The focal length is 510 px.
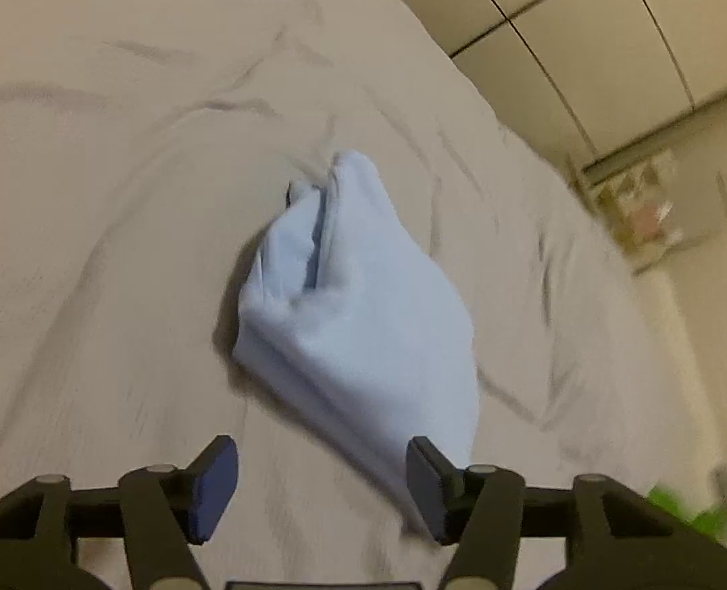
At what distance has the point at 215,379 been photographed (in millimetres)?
258

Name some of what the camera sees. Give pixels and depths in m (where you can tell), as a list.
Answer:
- folded light blue garment (361, 319)
- grey bed cover (30, 219): 0.195 m

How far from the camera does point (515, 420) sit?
0.58 meters

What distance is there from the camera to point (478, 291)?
2.122 feet

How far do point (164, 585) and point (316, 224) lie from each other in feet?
0.99

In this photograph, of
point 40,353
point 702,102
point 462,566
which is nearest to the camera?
point 462,566

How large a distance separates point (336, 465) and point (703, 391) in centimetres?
176.5

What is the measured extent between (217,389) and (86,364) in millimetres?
76

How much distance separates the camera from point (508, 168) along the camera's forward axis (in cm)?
114.1

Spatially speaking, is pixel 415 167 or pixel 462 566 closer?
pixel 462 566

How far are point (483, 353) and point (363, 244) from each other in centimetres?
28.8

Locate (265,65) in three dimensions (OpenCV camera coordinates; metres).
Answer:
(-0.090, -0.223, 0.442)

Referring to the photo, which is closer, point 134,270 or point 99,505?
point 99,505

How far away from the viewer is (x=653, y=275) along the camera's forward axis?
1.80 meters

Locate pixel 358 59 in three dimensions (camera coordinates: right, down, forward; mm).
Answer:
(-3, -338, 662)

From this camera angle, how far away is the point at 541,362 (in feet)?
2.43

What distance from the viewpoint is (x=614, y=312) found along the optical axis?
1.03 metres

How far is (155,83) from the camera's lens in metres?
0.30
